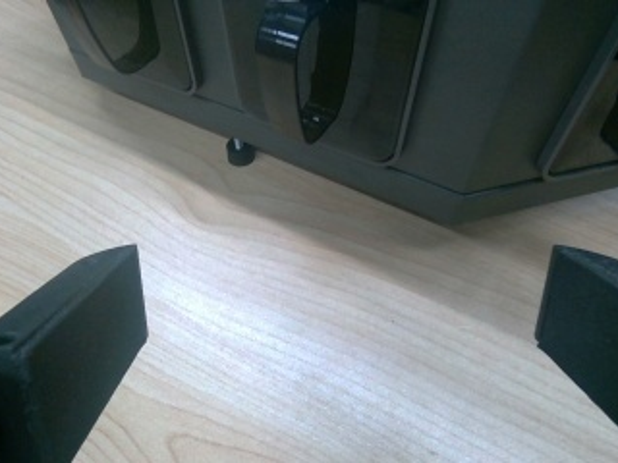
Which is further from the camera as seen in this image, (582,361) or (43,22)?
(43,22)

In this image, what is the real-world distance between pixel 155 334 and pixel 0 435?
0.426 ft

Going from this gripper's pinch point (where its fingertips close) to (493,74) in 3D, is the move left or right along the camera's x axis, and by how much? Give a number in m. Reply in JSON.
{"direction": "right", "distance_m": 0.049}

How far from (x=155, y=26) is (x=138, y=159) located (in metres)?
0.082

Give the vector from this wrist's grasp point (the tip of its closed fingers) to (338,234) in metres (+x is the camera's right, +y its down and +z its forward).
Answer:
(0.008, -0.005, 0.099)

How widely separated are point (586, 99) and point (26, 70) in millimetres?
348

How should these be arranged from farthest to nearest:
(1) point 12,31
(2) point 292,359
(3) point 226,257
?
(1) point 12,31 → (3) point 226,257 → (2) point 292,359

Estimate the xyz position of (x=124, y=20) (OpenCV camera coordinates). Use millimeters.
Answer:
(-86, -98, 192)

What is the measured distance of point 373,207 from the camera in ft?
0.723

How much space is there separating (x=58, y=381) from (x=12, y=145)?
0.835 feet

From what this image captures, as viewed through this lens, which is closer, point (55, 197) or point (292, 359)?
point (292, 359)

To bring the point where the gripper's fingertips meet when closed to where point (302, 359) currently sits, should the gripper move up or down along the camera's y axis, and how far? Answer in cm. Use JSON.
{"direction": "down", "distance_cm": 4.7}

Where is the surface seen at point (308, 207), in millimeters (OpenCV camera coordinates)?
(-1, -13, 222)

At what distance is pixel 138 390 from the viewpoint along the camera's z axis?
17.1 centimetres

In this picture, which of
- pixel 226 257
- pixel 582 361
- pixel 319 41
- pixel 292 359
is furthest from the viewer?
pixel 226 257

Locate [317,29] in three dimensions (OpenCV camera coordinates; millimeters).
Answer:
(3, -67, 140)

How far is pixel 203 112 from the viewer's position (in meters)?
0.226

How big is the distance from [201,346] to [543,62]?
16.3 cm

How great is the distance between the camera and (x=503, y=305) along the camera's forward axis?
18.7 cm

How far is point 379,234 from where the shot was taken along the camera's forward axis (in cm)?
21.1

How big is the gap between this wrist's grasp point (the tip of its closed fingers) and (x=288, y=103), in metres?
0.062

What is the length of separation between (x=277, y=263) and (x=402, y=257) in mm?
60

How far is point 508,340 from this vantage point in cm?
17.7

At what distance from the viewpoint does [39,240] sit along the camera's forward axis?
0.216 metres

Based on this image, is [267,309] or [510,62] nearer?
[510,62]

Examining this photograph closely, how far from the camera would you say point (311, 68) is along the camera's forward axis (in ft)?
0.509

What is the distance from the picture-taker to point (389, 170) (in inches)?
7.13
